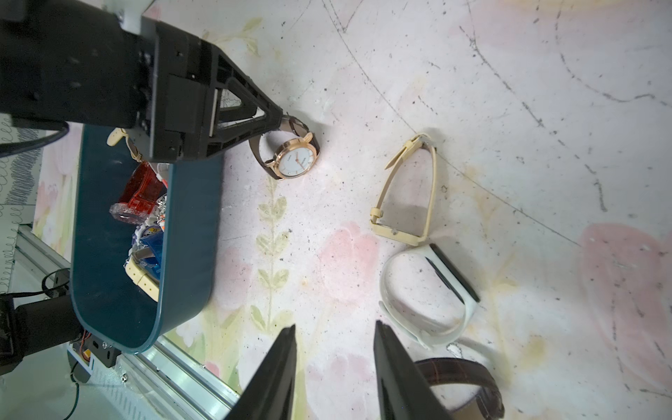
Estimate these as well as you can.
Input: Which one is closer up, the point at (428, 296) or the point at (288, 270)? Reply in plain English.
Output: The nearer one is the point at (428, 296).
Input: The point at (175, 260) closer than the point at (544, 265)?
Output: No
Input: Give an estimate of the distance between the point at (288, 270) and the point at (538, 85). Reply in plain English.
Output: It's about 24.0 centimetres.
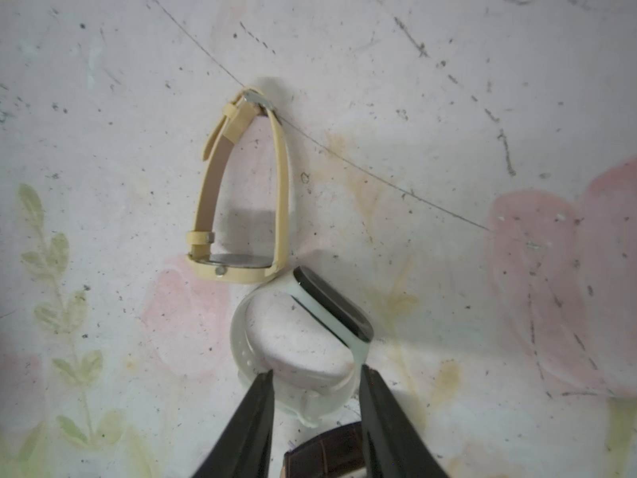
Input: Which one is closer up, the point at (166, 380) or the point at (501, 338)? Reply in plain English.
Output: The nearer one is the point at (501, 338).
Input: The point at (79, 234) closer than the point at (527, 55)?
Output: No
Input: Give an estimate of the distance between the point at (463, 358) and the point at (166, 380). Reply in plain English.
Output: It's about 16.3 centimetres.
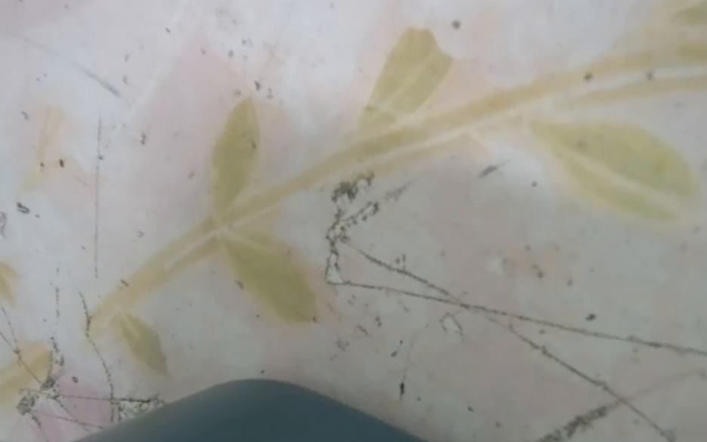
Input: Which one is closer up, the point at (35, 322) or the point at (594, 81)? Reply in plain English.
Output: The nearer one is the point at (594, 81).
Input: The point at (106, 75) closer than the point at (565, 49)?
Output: No
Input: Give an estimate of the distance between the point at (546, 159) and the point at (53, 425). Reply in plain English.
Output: It's about 17.0 centimetres.
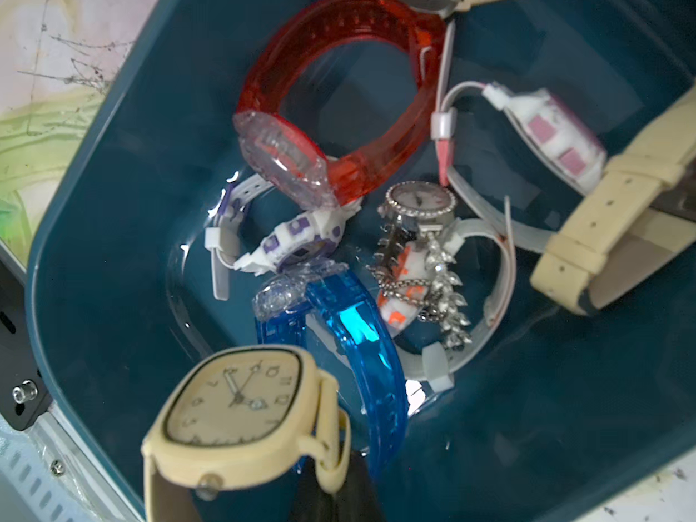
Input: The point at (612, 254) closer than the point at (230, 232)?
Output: Yes
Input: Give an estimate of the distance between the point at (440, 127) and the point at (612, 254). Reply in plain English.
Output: It's about 6.5 centimetres.
